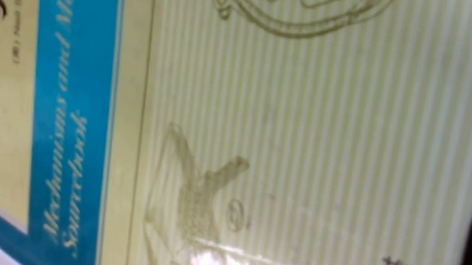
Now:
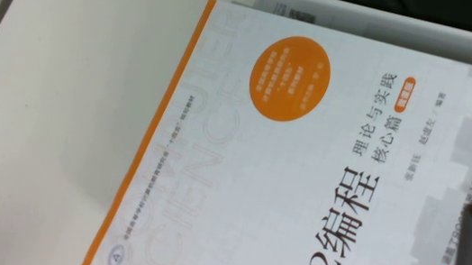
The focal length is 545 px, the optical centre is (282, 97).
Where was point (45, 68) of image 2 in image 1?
out of view
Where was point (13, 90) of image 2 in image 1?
out of view
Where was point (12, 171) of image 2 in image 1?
out of view
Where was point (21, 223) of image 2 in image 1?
out of view
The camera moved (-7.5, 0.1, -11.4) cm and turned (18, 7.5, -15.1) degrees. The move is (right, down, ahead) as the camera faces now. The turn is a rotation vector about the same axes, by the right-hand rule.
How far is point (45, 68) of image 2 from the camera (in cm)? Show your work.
In image 1: out of view, so can't triangulate
Estimated depth: about 51.7 cm
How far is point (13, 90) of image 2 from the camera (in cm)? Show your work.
In image 1: out of view, so can't triangulate
Estimated depth: about 52.6 cm
